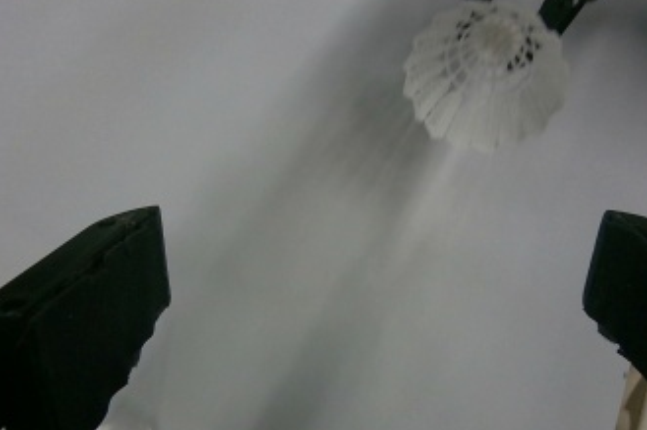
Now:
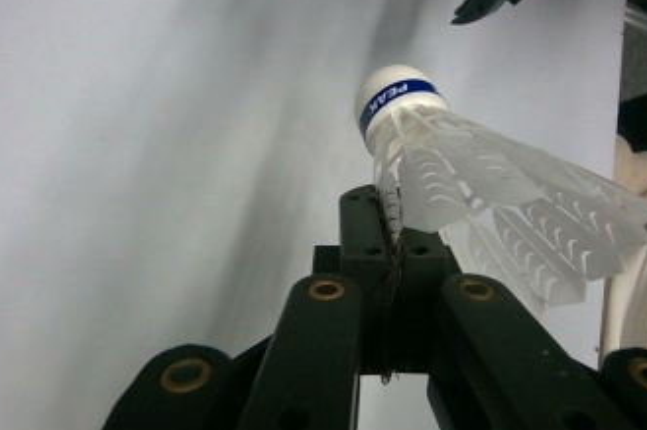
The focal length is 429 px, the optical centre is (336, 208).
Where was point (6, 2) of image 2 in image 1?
[193, 36]
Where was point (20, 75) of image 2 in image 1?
[191, 82]
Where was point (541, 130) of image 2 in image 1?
[593, 179]
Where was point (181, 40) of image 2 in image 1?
[304, 72]
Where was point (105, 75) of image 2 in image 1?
[246, 89]
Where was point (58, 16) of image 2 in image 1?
[223, 48]
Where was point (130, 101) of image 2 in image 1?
[259, 108]
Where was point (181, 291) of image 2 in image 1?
[267, 246]
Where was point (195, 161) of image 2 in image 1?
[296, 156]
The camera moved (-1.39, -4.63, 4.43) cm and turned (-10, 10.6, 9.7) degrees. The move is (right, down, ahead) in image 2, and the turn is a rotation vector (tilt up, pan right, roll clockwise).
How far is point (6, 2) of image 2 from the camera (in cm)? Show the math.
Same point in image 1: (193, 36)
Lens distortion: small
Corrected for the turn = (193, 36) rotated by (10, -10.6, -9.7) degrees = (39, -40)
Disparity in y = -40 - 2 = -42 px
Pixels from centre = -40 - 208 = -248 px
Depth = (focal length · move down - pixels from centre · move ahead) / disparity = (429 · (-4.63) - (-248) · 4.43) / (-42) = (-1986.27 - (-1098.64)) / (-42) = -887.63 / (-42) = 21.1 cm
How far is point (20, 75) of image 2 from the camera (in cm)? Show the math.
Same point in image 1: (191, 82)
Lens distortion: small
Corrected for the turn = (191, 82) rotated by (10, -10.6, -9.7) degrees = (51, 18)
Disparity in y = 18 - 75 = -57 px
Pixels from centre = 18 - 208 = -190 px
Depth = (focal length · move down - pixels from centre · move ahead) / disparity = (429 · (-4.63) - (-190) · 4.43) / (-57) = (-1986.27 - (-841.7)) / (-57) = -1144.57 / (-57) = 20.1 cm
